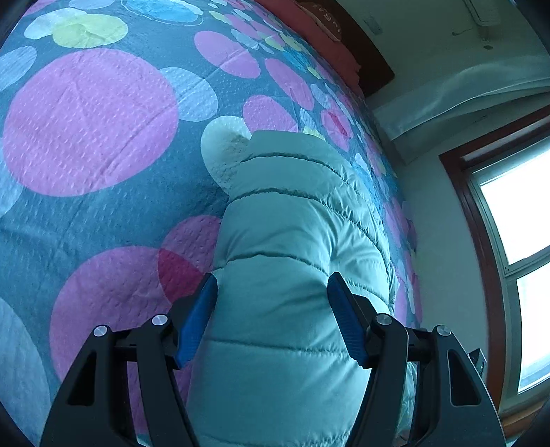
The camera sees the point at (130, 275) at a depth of eleven centimetres.
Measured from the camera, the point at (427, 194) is seventy-nine centimetres away.
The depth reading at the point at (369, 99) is one hundred forty-six centimetres.
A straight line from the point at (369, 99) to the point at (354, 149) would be one hundred thirty-six centimetres long.
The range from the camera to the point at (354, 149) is fifty-three centimetres.
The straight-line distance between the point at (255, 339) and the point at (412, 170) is one hundred ten centimetres.
